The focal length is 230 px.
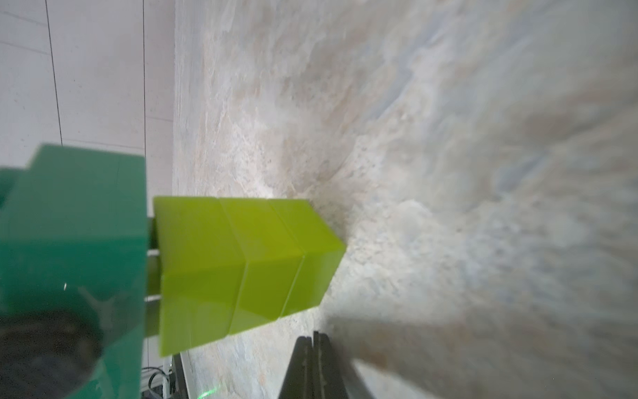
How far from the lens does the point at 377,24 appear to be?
75 millimetres

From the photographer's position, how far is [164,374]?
0.390 meters

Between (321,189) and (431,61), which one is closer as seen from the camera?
(431,61)

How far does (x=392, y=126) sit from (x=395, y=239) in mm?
31

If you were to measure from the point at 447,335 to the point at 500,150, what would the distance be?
0.042 m

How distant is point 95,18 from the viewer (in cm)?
40.6

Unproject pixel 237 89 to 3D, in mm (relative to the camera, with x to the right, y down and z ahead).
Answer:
(-60, -75, 174)

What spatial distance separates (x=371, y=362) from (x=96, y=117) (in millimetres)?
603

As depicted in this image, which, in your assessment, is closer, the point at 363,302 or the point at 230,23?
the point at 363,302

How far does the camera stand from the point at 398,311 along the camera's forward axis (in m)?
0.068

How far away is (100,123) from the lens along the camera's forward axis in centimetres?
44.3

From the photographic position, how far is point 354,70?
0.271 feet

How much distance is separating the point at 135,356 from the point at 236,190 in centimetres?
13.0

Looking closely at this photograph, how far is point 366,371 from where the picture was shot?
77mm

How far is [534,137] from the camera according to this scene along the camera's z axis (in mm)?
47

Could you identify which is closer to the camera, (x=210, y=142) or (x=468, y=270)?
(x=468, y=270)

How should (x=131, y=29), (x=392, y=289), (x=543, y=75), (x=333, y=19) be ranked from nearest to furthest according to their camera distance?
1. (x=543, y=75)
2. (x=392, y=289)
3. (x=333, y=19)
4. (x=131, y=29)

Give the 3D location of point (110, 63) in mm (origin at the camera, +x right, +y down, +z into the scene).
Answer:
(-385, -234, 430)

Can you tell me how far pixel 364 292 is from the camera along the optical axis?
0.078m

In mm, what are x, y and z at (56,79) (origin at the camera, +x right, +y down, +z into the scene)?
(-453, -193, 397)

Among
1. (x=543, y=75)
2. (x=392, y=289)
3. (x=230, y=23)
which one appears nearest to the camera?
(x=543, y=75)

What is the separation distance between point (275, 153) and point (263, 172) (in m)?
0.017

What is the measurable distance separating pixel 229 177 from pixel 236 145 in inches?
1.09
